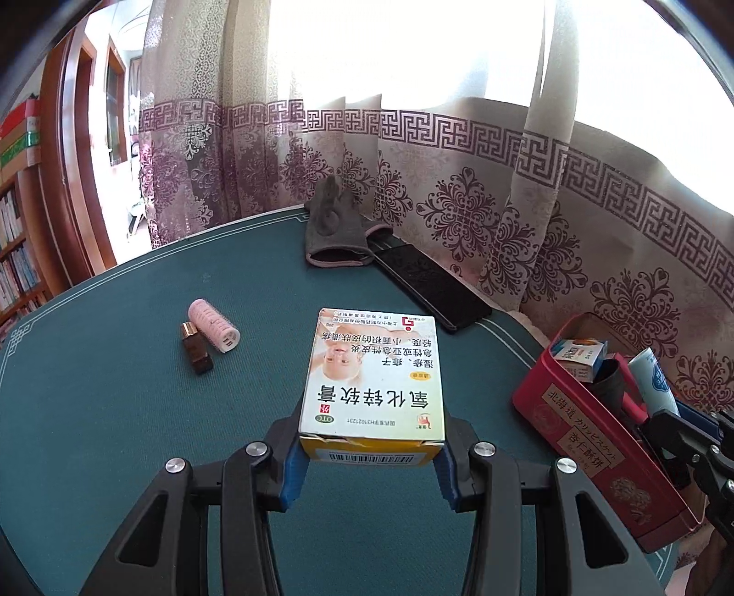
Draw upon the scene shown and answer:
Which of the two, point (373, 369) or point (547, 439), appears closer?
point (373, 369)

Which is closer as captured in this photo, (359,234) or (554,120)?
(554,120)

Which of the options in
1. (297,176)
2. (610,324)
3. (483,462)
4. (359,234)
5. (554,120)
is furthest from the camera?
(297,176)

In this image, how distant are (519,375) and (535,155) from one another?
219 millimetres

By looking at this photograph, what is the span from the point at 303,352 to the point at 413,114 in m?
0.331

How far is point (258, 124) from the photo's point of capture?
0.401 meters

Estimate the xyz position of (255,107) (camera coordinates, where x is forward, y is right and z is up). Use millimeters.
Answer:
(379, -216, 401)

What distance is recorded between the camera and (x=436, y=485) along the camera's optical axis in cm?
17.7

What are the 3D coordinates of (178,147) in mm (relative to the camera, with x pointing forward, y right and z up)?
(319, -323, 293)

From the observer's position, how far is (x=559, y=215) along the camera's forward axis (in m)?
0.259

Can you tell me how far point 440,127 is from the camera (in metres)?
0.302

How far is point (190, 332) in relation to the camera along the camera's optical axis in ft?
0.783

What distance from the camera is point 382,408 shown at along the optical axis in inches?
3.25

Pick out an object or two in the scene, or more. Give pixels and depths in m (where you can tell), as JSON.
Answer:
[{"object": "phone", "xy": [427, 284], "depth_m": 0.343}, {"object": "box", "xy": [373, 381], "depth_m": 0.088}, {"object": "roller", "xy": [216, 326], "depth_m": 0.239}, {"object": "table", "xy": [115, 413]}, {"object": "brown bottle", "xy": [196, 347], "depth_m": 0.224}, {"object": "glove", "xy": [330, 229], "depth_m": 0.387}]

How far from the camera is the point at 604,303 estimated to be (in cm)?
25.4

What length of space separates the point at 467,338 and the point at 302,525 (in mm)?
238

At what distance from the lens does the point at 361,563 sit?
0.132 meters

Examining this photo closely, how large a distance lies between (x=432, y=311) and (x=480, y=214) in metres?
0.169
